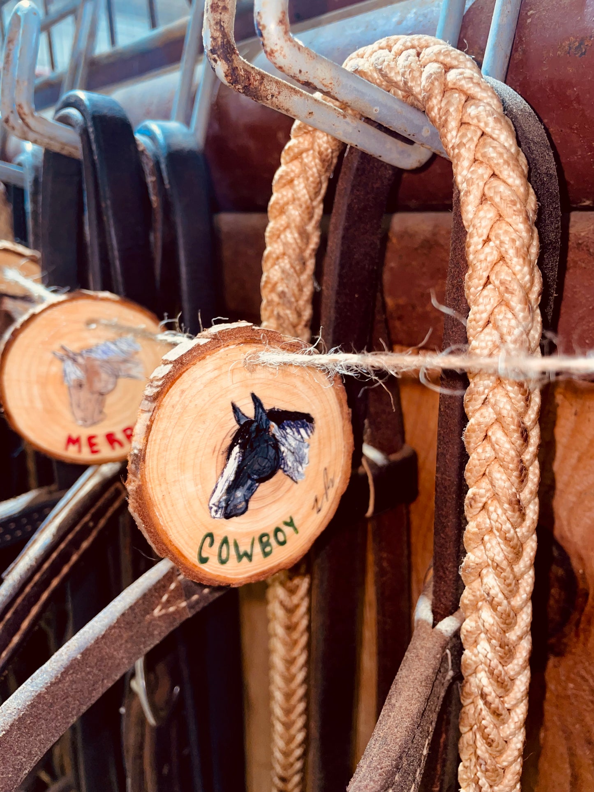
- will need to grip the round wood slice located at 236,458, how wide is it
A) 3 cm B) 8 cm C) 5 cm D) 1 cm
- B
